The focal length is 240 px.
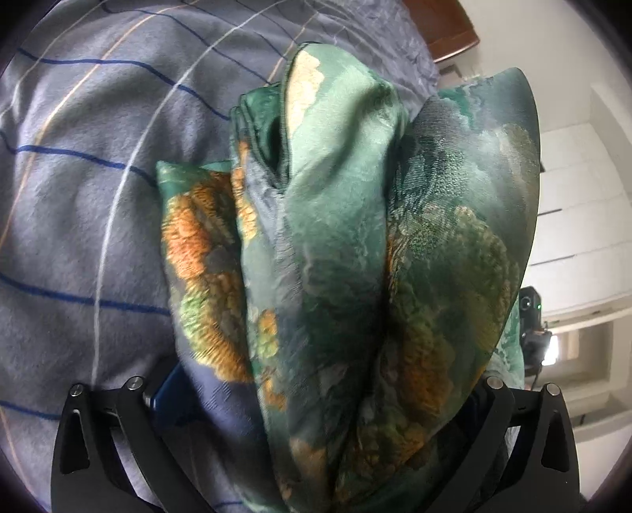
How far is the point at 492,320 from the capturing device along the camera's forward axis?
0.06 metres

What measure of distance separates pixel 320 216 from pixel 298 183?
0.037 ft

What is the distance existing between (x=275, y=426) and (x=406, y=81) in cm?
76.5

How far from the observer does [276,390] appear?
0.231ft

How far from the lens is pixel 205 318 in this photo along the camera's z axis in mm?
70

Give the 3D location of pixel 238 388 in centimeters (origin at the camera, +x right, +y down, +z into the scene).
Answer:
(-2.5, 4.0, 7.1)

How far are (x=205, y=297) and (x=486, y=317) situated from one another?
88 mm

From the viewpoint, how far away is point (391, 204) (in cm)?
8.6

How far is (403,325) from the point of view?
0.08 metres

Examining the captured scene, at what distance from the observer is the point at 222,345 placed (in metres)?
0.07

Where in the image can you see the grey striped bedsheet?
[79,197]

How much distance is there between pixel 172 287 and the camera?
0.229ft

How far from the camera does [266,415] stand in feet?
0.24

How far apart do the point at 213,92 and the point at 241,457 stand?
0.15 m

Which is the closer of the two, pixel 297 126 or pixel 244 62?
pixel 297 126

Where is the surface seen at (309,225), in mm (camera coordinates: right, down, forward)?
(-1, -12, 70)

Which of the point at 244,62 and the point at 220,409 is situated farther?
the point at 244,62
